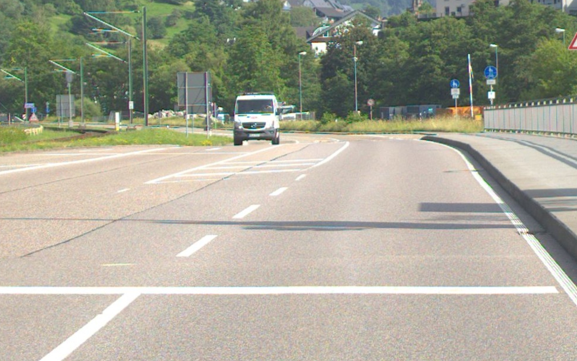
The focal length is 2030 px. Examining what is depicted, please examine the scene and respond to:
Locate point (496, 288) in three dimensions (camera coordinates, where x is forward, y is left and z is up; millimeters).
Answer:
(15774, -1619, -838)

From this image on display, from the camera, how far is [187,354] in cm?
1201

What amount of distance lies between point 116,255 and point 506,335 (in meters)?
6.98

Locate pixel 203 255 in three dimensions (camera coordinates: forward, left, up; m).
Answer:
(19.16, 0.80, -0.70)

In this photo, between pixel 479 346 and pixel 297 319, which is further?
pixel 297 319

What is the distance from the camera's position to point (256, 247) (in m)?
20.0

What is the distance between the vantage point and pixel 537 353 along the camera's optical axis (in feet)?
39.7

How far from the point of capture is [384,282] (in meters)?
16.4

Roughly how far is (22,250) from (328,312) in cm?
635

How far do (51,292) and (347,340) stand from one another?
12.2 ft

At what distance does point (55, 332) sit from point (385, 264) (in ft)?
17.4

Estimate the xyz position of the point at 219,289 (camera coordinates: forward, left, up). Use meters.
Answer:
(15.81, 0.53, -0.84)

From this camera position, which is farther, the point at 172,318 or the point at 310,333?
the point at 172,318

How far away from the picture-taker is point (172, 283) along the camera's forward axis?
16337 millimetres

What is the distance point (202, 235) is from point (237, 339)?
921cm

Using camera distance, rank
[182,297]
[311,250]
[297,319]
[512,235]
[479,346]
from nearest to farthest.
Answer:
1. [479,346]
2. [297,319]
3. [182,297]
4. [311,250]
5. [512,235]

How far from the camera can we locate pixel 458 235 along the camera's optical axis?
21588mm

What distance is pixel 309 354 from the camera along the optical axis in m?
12.1

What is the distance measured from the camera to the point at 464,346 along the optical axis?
12.3 m

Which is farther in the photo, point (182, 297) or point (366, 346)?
point (182, 297)

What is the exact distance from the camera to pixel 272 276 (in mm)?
17014

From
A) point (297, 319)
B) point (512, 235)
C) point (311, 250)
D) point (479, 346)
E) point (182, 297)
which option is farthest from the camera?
point (512, 235)

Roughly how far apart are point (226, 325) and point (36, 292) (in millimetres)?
2695
